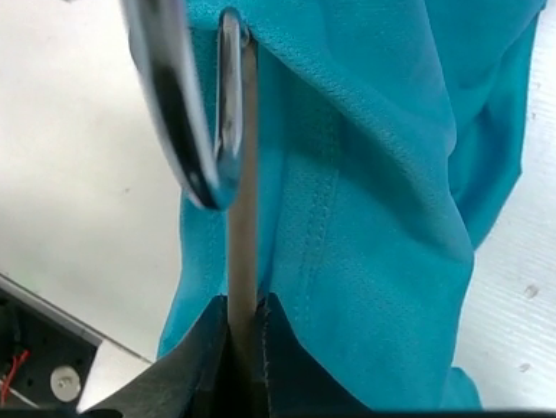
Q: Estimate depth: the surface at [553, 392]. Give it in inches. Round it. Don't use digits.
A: thirteen inches
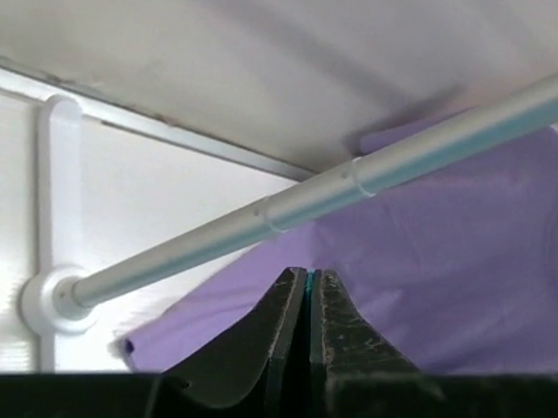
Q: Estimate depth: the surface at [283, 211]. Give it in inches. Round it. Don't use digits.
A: twelve inches
